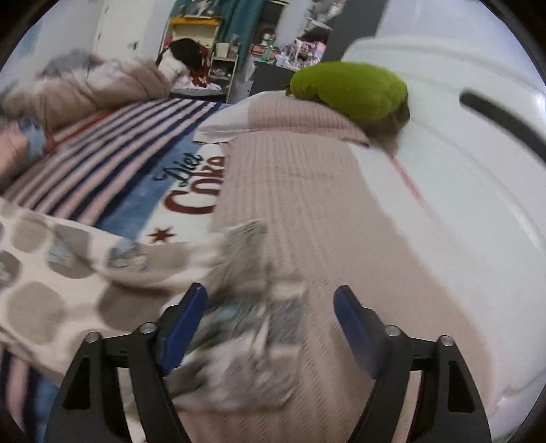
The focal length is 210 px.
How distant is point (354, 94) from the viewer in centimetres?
40.4

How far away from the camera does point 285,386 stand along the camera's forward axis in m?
0.108

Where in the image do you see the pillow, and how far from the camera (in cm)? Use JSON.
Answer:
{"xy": [304, 118], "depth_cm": 46.4}

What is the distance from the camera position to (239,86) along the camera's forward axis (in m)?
2.181

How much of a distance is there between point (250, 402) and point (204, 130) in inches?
23.59

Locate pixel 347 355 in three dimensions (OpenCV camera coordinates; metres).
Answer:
(0.057, 0.089, 0.124)

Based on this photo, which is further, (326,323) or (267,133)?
(267,133)

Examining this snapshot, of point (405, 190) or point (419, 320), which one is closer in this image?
point (419, 320)

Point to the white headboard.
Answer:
(461, 170)

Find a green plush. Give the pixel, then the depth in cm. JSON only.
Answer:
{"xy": [351, 88], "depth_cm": 40.2}

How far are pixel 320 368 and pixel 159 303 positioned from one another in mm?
162

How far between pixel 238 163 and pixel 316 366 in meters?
0.336

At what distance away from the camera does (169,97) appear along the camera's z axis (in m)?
0.889

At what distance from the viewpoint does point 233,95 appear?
223.7cm

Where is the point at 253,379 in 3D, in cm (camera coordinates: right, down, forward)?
(-0.9, 9.4, 10.9)

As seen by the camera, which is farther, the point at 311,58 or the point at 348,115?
the point at 311,58

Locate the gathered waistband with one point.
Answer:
(253, 306)

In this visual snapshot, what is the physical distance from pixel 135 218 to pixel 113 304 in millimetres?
152

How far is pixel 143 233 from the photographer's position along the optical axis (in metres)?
0.266

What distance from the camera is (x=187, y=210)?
32.0 cm

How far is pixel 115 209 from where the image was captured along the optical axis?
28.0 cm
